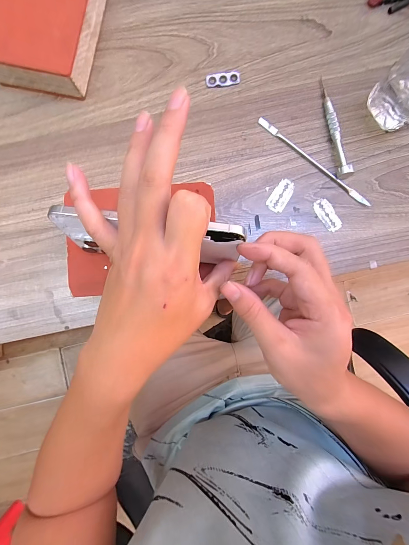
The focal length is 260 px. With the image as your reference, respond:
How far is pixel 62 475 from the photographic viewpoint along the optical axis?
0.822 feet

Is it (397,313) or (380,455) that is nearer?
(380,455)

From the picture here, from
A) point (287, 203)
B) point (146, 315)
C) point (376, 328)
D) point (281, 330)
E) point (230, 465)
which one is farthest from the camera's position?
point (376, 328)

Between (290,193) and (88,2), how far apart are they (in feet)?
1.045

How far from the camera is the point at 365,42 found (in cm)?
32.3

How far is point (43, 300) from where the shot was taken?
0.311 metres

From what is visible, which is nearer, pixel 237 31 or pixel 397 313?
pixel 237 31

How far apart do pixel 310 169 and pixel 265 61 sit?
0.150 metres

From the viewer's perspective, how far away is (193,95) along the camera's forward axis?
32.2 centimetres

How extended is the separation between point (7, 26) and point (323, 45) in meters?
0.368

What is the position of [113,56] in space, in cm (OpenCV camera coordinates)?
(-11.4, -27.2, 32.2)

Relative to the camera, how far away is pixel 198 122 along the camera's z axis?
320 millimetres

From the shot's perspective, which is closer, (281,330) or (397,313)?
(281,330)

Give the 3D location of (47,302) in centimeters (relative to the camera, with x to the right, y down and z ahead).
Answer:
(-19.1, 3.6, 31.1)

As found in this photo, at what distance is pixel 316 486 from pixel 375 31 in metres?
0.538

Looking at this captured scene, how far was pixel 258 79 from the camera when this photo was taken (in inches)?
12.67

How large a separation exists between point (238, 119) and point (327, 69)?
0.129m

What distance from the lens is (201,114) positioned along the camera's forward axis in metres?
0.320

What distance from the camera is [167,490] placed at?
26.2cm

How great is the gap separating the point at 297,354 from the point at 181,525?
185 mm

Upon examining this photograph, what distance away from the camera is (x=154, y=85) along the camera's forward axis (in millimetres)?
321

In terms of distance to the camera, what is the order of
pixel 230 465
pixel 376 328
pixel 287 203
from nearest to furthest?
1. pixel 230 465
2. pixel 287 203
3. pixel 376 328

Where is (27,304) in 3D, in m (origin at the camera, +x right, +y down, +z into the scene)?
(-0.217, 0.040, 0.313)
